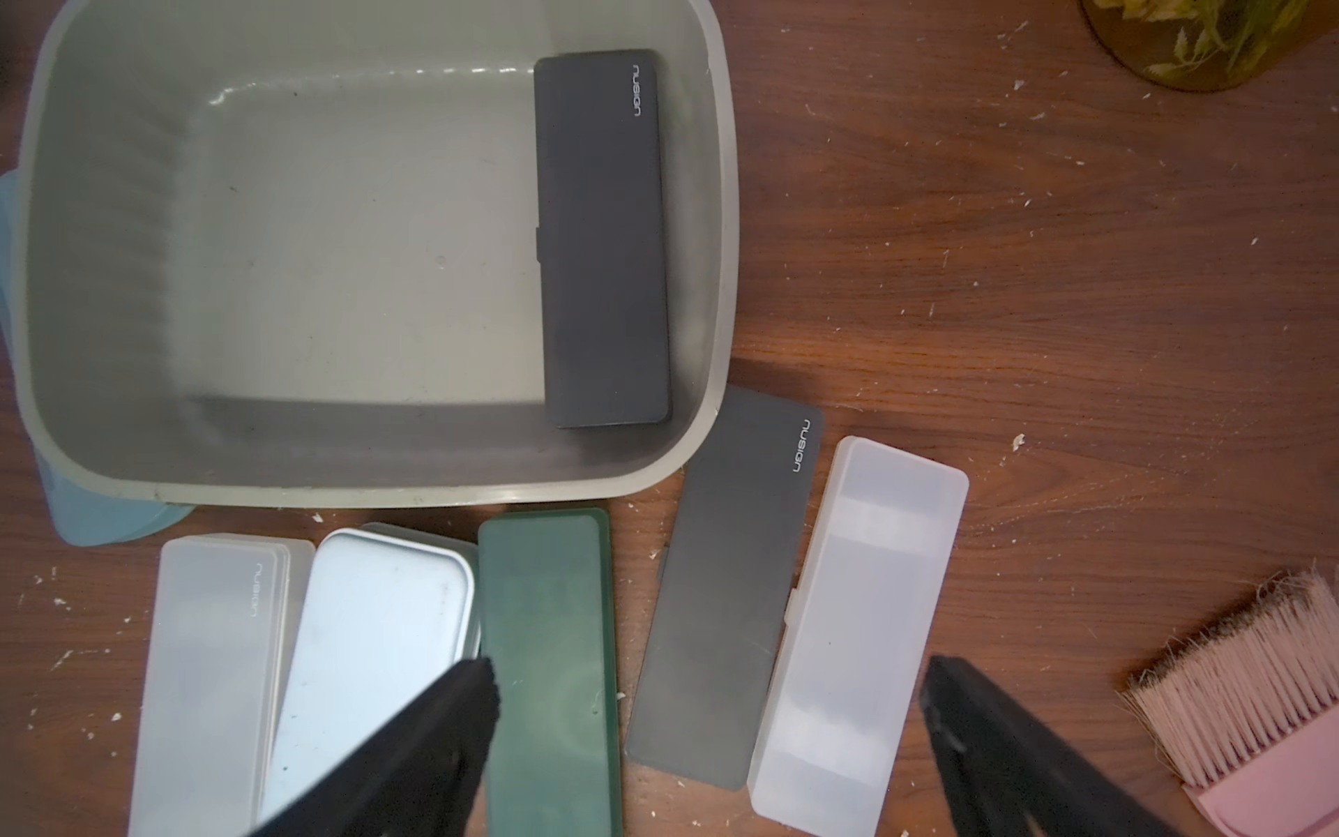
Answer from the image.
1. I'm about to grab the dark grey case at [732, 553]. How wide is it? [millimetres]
69 mm
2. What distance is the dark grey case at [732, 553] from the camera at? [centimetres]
25.6 cm
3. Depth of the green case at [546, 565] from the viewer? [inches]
10.1 in
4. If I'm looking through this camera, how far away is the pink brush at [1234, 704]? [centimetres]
25.9 cm
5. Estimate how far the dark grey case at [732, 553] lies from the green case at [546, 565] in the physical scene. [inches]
4.0 in
